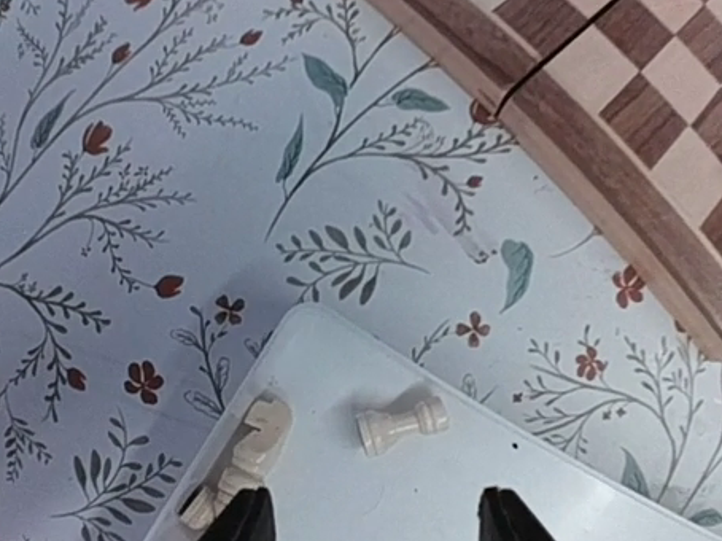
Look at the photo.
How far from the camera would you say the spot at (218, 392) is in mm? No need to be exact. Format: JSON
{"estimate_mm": 199}
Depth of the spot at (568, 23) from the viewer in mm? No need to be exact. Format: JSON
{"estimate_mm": 190}
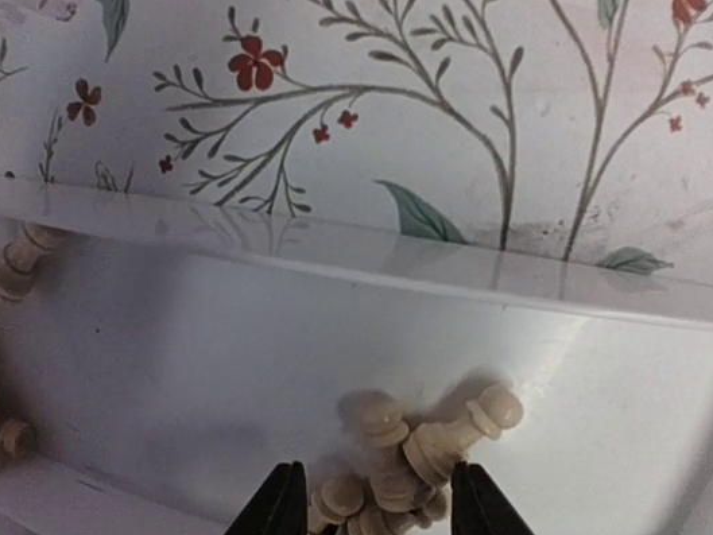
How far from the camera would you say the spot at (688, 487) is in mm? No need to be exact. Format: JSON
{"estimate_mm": 106}
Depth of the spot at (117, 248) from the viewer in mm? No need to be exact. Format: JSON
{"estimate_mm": 108}
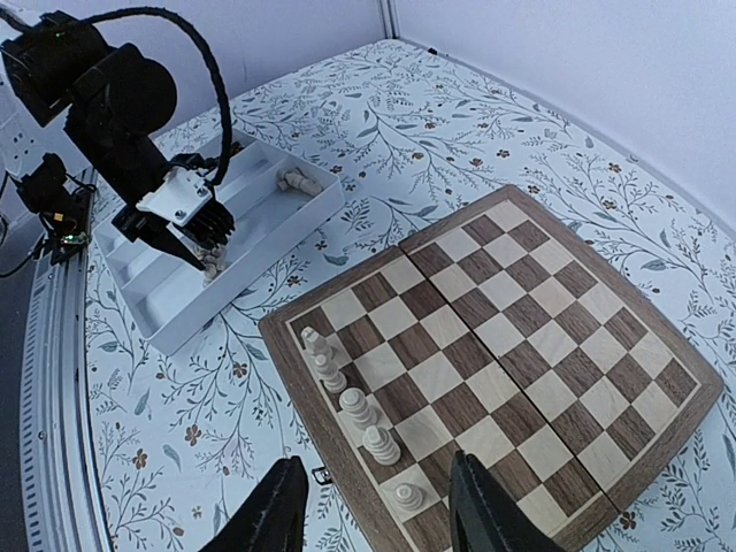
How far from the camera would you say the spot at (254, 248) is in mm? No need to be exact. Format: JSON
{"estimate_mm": 380}
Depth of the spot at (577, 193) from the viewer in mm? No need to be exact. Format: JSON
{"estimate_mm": 394}
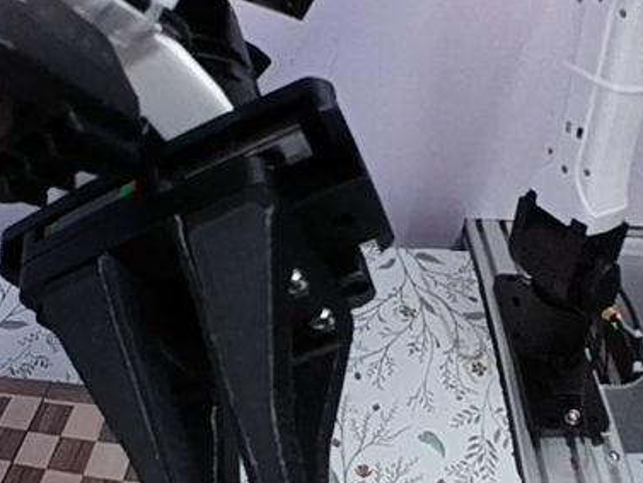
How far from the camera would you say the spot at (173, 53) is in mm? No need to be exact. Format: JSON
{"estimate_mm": 122}
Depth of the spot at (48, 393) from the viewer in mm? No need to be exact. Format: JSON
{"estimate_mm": 412}
